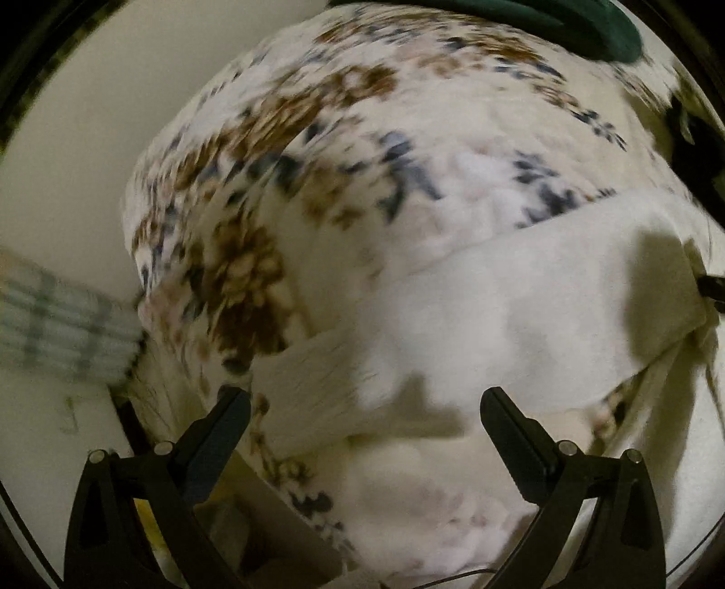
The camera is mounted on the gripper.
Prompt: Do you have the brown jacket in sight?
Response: no

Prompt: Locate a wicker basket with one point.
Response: There isn't a wicker basket in this view.

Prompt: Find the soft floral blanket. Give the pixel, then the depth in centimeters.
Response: <344, 150>, 24.4cm

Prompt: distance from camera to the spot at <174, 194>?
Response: 32.9cm

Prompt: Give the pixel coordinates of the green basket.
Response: This photo doesn't show any green basket.

